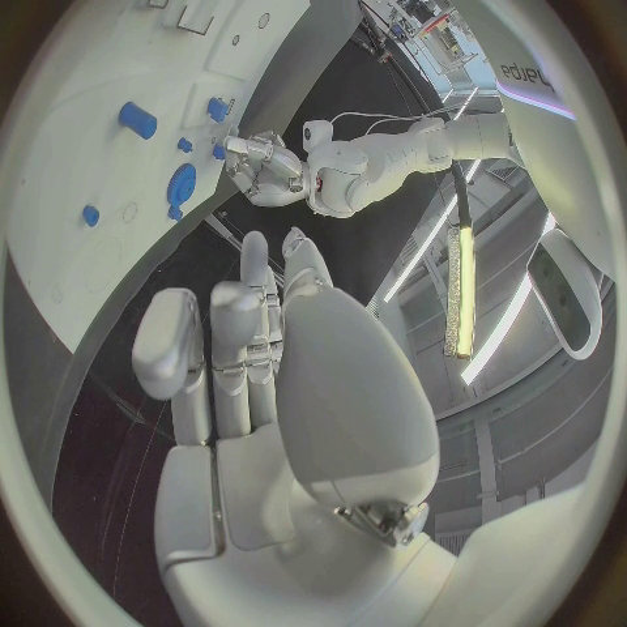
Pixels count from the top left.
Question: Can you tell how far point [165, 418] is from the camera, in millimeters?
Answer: Point [165, 418] sits about 577 millimeters away.

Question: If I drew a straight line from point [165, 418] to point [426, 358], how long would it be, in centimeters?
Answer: Best guess: 353.4 centimeters.

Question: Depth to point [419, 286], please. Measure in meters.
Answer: Around 2.802 meters.

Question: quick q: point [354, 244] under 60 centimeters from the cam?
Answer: No

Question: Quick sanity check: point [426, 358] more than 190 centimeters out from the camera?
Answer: Yes

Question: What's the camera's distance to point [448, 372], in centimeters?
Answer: 234.7 centimeters or so.

